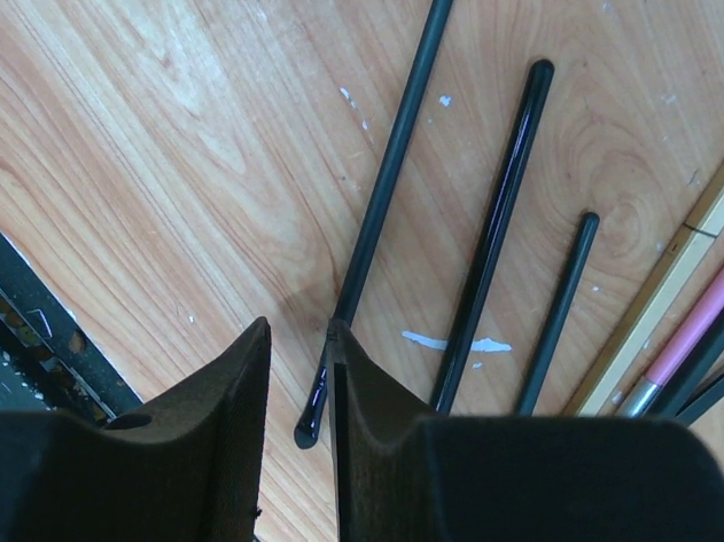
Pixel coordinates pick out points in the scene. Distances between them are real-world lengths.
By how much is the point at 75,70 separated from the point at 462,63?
105 mm

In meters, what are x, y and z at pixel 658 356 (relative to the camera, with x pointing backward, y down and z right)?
(-0.157, 0.026, 0.089)

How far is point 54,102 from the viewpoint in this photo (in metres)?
0.133

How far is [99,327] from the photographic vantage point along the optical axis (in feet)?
0.533

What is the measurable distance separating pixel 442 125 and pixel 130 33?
0.286ft

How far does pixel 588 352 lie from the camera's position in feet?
0.521

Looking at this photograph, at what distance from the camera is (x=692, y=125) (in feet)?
0.432

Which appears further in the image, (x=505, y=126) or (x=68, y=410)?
(x=68, y=410)

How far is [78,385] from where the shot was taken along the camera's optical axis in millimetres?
196

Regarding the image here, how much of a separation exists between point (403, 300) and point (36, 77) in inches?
4.91

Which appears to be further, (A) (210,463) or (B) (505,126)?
(B) (505,126)

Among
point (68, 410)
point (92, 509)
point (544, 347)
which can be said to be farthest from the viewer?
point (68, 410)

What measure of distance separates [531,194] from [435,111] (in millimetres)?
35

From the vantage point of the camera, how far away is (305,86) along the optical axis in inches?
5.13

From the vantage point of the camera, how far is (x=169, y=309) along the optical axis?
0.521ft

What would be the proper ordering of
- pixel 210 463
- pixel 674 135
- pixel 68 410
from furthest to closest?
pixel 68 410 > pixel 674 135 > pixel 210 463

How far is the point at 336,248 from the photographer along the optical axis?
0.148 meters

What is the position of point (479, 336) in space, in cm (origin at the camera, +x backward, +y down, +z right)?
(-15.8, 2.0, 3.6)

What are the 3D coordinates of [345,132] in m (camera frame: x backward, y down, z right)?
(-0.135, -0.038, -0.005)

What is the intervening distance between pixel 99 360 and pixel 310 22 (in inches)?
6.01

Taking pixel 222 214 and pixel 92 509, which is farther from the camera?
pixel 222 214

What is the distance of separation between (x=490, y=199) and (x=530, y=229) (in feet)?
0.048

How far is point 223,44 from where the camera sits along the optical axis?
127mm
